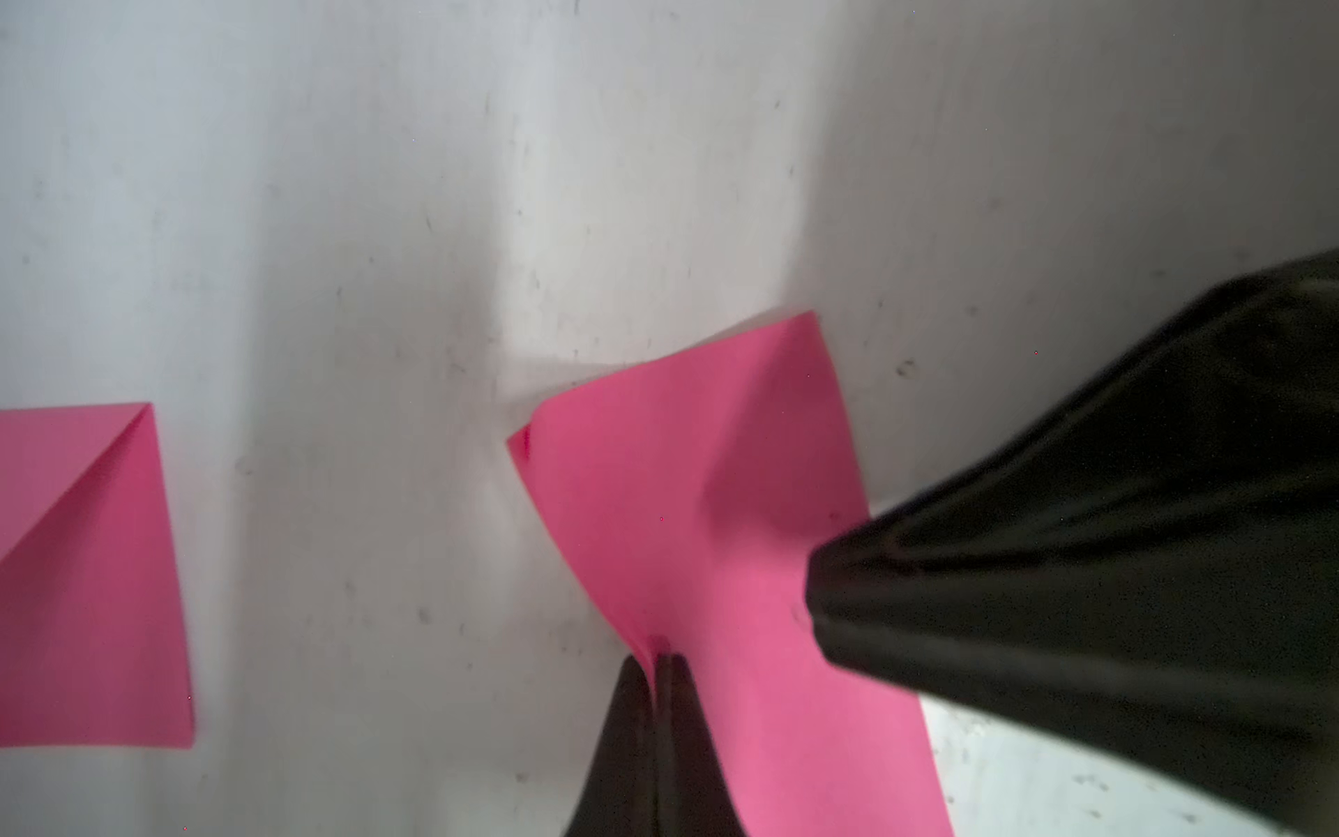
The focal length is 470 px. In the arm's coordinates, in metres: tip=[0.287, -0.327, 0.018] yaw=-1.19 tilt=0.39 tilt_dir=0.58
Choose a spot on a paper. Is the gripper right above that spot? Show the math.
Paper: at (109, 626)
Going straight down, the gripper lands at: (664, 657)
Gap right in the image ≈ -0.129 m
Gap up in the image ≈ 0.003 m
Image right, in the arm's axes = (cos(yaw), sin(yaw)) = (cos(-1.19), sin(-1.19)) = (0.372, -0.928)
Image up, in the arm's axes = (-sin(yaw), cos(yaw)) = (0.928, 0.372)
Move = gap right * image right + gap up * image up = -0.129 * (0.372, -0.928) + 0.003 * (0.928, 0.372) = (-0.045, 0.121) m
Goal = tip + move = (0.287, -0.327) + (-0.045, 0.121) = (0.242, -0.206) m
Distance to move = sqrt((-0.045)^2 + 0.121^2) = 0.129 m
Lined up (within 0.02 m)? 0.129 >= 0.02, so no
